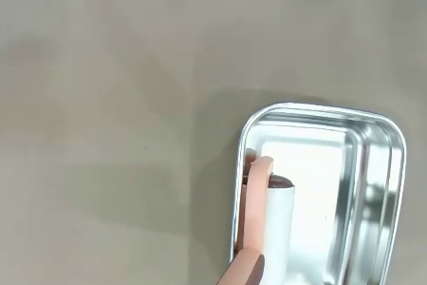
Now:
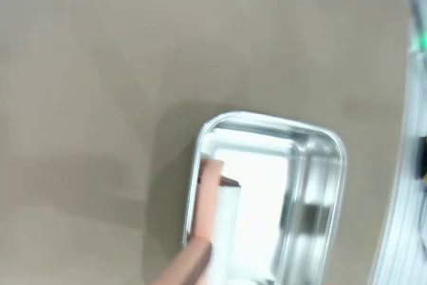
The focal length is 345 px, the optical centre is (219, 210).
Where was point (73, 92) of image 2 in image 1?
[99, 93]
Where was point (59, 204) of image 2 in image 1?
[95, 214]
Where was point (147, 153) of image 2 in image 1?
[187, 153]
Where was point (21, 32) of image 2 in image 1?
[36, 34]
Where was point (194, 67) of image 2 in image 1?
[231, 54]
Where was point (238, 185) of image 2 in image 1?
[291, 185]
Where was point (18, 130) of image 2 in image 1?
[44, 139]
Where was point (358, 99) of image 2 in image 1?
[415, 78]
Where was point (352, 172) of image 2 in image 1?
[413, 160]
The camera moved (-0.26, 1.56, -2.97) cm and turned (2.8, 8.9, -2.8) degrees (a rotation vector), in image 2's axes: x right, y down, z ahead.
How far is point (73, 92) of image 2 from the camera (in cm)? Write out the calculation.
Same point in image 1: (99, 93)
Lens distortion: too large to triangulate
Depth ≈ 26.6 cm
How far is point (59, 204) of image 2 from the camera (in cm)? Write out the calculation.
Same point in image 1: (95, 214)
Lens distortion: too large to triangulate
Depth ≈ 28.4 cm
